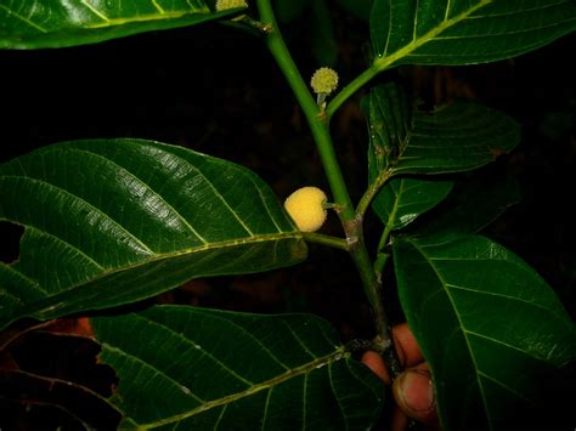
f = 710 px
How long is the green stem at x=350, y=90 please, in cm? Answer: Maybe 3 cm.
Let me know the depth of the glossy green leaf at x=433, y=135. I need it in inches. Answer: I'd say 15 in.
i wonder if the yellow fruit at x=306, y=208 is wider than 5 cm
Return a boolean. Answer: False
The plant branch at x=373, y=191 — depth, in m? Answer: It's roughly 0.34 m from the lens.
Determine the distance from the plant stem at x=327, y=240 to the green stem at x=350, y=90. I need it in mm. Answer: 70 mm
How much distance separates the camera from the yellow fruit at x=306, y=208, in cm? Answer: Its depth is about 33 cm.
